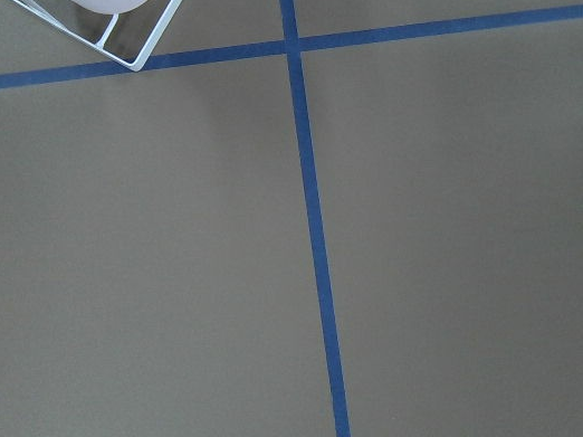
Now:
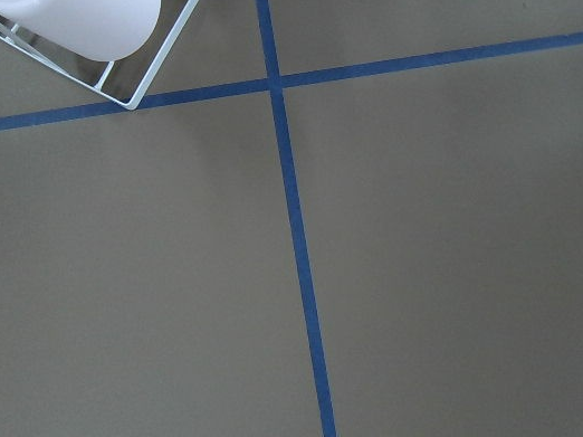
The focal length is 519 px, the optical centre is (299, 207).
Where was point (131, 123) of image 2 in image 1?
[136, 86]
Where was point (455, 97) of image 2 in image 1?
[486, 67]
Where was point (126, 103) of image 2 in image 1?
[131, 63]
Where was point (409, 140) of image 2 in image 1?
[435, 112]
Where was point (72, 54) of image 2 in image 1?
[72, 4]
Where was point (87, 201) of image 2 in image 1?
[88, 169]
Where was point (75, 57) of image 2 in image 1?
[76, 8]
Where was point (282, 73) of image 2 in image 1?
[300, 34]
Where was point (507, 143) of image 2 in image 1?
[540, 118]
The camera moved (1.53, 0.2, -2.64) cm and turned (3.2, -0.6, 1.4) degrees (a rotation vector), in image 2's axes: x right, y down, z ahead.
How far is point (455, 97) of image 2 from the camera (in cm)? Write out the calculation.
Same point in image 1: (486, 67)
Lens distortion: small
Without the rotation = (486, 67) rotated by (-3.2, 0.6, -1.4) degrees = (486, 93)
Shift in x = 486 − 455 = 31 px
Pixels from centre = 486 − 299 = 187 px
Depth = (focal length × move right − pixels from centre × move ahead) / shift = (519 × 1.53 − 187 × (-2.64)) / 31 = (794.07 − (-493.68)) / 31 = 1287.75 / 31 = 41.5 cm
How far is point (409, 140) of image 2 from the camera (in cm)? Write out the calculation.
Same point in image 1: (435, 112)
Lens distortion: small
Without the rotation = (435, 112) rotated by (-3.2, 0.6, -1.4) degrees = (438, 138)
Shift in x = 438 − 409 = 29 px
Pixels from centre = 438 − 299 = 139 px
Depth = (focal length × move right − pixels from centre × move ahead) / shift = (519 × 1.53 − 139 × (-2.64)) / 29 = (794.07 − (-366.96)) / 29 = 1161.03 / 29 = 40.0 cm
